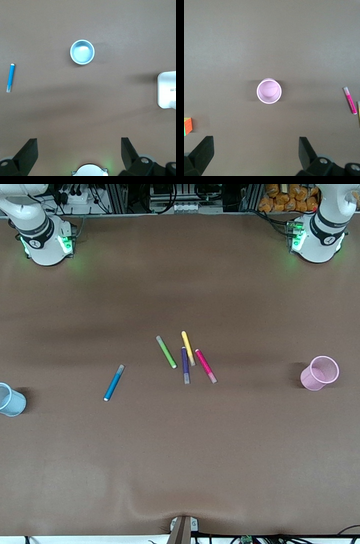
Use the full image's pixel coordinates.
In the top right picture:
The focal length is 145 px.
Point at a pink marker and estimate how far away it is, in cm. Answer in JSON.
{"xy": [350, 100], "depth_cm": 62.8}
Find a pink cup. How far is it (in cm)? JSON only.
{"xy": [269, 91], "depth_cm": 62.4}
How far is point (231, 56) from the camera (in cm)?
60.4
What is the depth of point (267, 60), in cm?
60.6
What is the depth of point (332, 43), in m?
0.594
